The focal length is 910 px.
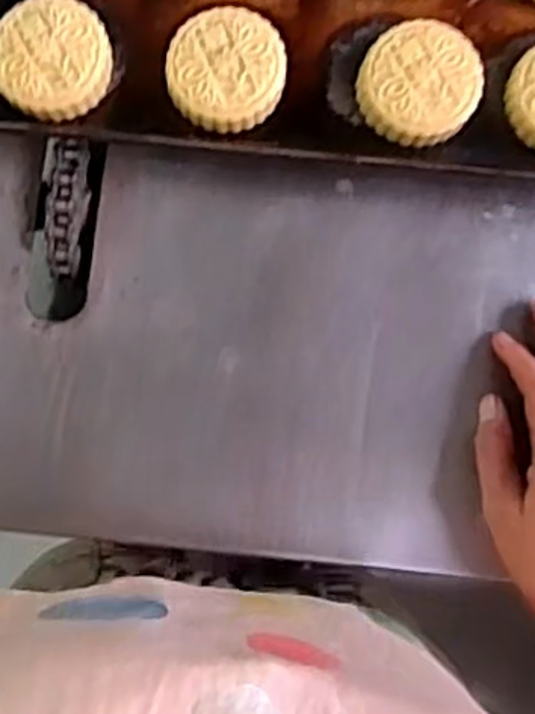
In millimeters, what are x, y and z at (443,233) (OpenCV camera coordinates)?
(105, -74, 537)

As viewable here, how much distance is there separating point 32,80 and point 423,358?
27.5 centimetres

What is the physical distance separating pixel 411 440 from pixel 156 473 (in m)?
0.15

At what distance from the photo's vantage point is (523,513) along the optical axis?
0.49 meters

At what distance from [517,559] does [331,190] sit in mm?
227

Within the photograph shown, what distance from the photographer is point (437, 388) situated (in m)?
0.54

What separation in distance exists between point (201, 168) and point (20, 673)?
316 millimetres

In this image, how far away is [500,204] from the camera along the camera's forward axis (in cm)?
53.9

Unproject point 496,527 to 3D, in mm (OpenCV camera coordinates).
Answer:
(123, 90, 507)

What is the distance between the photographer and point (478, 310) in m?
0.54

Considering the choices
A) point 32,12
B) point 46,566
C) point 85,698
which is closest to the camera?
point 85,698

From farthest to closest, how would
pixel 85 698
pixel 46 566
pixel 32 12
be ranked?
pixel 46 566 > pixel 32 12 > pixel 85 698

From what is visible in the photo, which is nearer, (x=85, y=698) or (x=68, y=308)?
(x=85, y=698)

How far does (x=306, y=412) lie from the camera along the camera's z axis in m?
0.54

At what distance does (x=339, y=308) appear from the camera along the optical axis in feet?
1.76

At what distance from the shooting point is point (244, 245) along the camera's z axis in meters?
0.53

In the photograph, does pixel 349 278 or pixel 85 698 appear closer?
pixel 85 698

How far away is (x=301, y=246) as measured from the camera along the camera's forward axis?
1.753ft

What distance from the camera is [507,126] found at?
52.3 cm

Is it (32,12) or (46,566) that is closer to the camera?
(32,12)

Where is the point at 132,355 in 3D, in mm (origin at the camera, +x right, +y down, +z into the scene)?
(-80, -2, 537)
